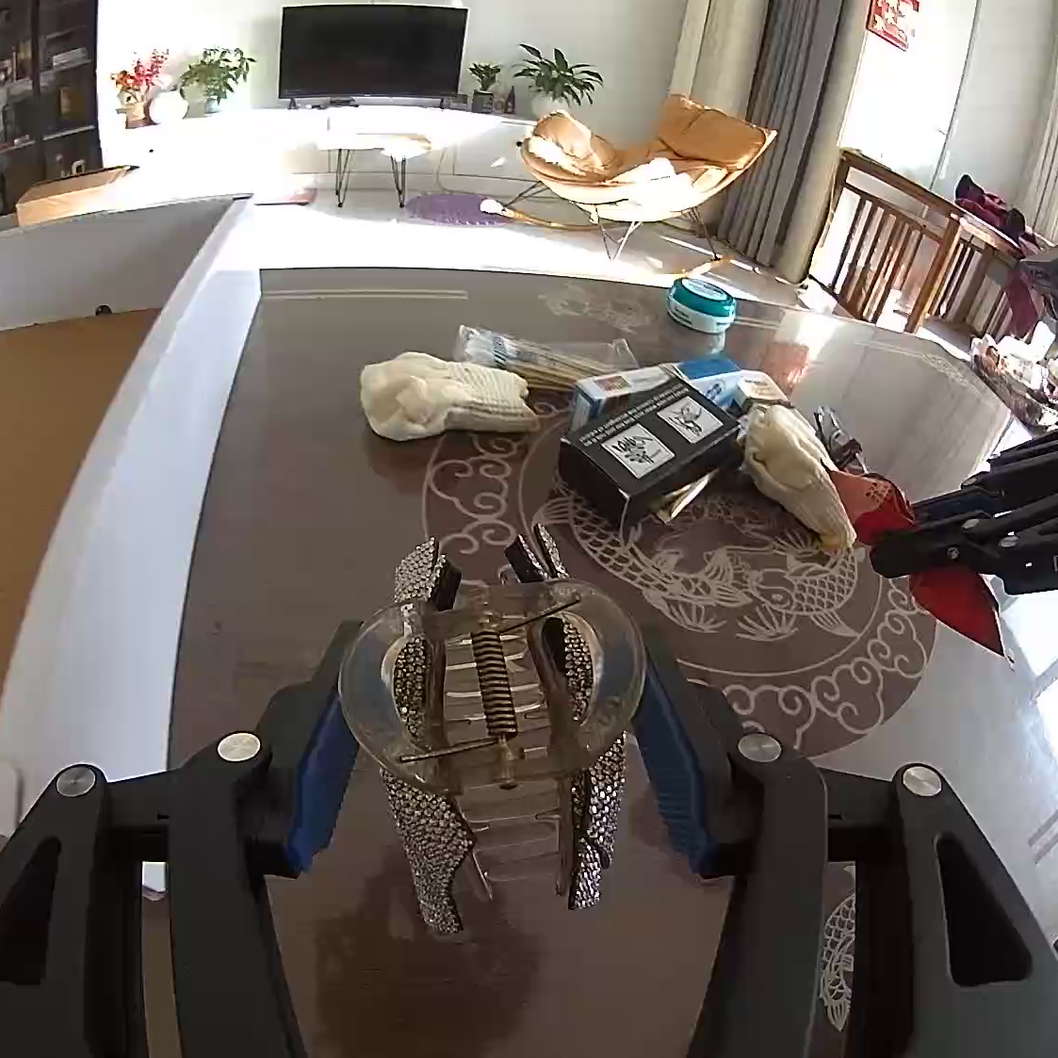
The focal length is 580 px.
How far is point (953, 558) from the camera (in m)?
0.164
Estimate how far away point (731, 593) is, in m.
0.295
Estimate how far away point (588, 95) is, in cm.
240.0
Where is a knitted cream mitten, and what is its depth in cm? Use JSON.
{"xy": [411, 397], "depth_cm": 32.3}
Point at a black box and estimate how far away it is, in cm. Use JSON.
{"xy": [667, 439], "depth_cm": 31.9}
